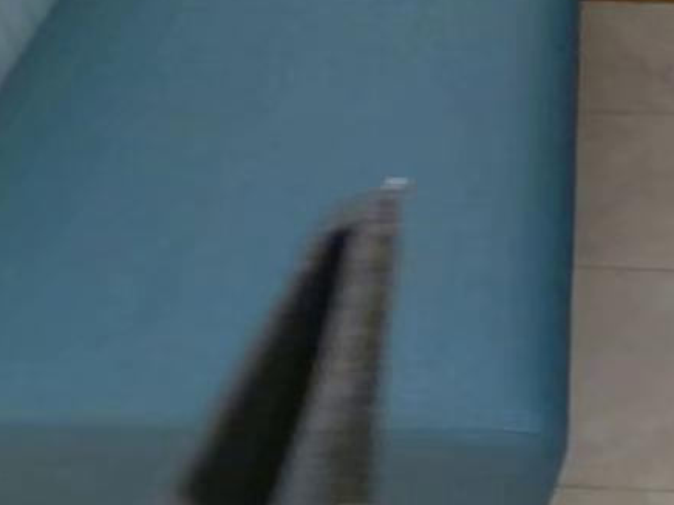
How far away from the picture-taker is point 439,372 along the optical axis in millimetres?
629

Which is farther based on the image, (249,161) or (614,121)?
(614,121)

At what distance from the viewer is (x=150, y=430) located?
2.096ft

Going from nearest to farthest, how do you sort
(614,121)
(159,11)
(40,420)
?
(40,420)
(159,11)
(614,121)

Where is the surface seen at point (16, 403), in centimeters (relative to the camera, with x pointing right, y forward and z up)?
(-19.3, 65.3, -9.2)

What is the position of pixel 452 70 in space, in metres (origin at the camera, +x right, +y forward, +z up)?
(0.094, 0.840, 0.152)

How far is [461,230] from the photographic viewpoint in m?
0.707

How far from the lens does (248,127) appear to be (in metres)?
0.823

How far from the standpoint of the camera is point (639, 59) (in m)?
1.595

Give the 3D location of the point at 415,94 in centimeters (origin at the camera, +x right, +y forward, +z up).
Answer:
(6.3, 82.5, 12.8)

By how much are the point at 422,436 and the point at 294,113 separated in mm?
317

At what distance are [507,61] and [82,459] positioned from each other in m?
0.452

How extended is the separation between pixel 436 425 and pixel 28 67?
0.520m

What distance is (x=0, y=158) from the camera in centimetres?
83.3

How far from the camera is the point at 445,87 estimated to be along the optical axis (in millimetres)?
827

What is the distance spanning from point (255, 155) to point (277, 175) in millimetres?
32

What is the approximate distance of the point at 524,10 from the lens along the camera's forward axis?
35.22 inches

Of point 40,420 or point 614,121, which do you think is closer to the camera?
point 40,420

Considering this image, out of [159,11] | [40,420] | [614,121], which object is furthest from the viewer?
[614,121]

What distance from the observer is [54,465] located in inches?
26.81

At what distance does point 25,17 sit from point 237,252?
386 millimetres

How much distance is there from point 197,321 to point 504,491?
22.9cm
